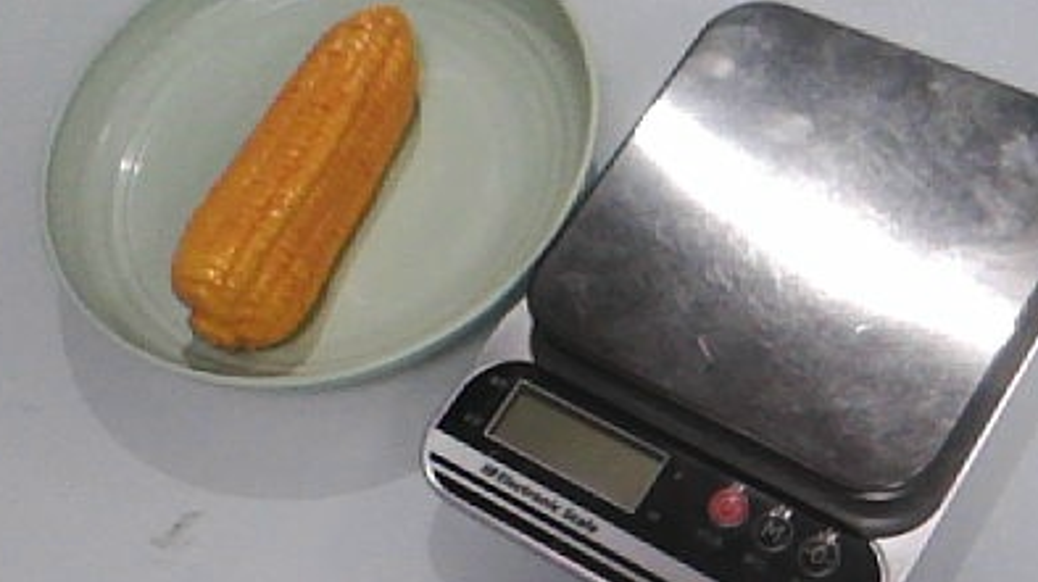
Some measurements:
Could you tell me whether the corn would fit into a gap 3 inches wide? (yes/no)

Yes

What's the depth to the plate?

18.3 inches

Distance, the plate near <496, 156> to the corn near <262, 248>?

3.8 inches

